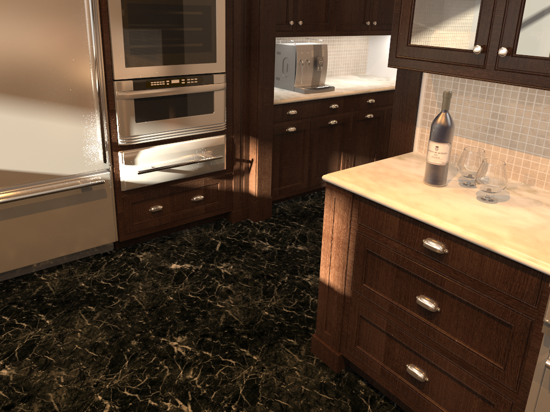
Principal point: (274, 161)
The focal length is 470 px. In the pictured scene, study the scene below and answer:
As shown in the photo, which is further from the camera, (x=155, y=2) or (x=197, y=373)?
(x=155, y=2)

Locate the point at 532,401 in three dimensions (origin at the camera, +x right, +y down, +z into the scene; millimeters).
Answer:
(775, 722, 1427)

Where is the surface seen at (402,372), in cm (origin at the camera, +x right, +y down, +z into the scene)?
(50, 83, 187)

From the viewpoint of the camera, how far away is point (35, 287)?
2.71 meters

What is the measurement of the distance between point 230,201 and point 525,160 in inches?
83.3

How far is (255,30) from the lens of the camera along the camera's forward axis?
320cm

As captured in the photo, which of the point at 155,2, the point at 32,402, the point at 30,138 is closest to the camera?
the point at 32,402

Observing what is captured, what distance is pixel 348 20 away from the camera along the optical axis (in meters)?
4.16

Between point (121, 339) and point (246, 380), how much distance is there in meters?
0.68

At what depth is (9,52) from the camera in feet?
7.84

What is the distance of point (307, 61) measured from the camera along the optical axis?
152 inches

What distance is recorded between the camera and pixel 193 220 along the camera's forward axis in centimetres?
337

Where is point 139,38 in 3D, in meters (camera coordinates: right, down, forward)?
(-0.79, -0.72, 2.78)

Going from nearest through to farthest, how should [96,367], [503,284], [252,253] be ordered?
[503,284] < [96,367] < [252,253]

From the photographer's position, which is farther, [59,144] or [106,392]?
[59,144]

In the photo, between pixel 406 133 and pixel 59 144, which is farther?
pixel 59 144

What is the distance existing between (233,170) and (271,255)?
70 centimetres

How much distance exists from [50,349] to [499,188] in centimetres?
210

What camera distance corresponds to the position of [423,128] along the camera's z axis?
7.54 feet

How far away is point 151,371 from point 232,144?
5.53ft

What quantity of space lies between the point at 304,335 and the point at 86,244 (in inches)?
57.4

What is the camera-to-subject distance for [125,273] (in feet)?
9.46

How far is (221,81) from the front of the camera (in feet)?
10.4
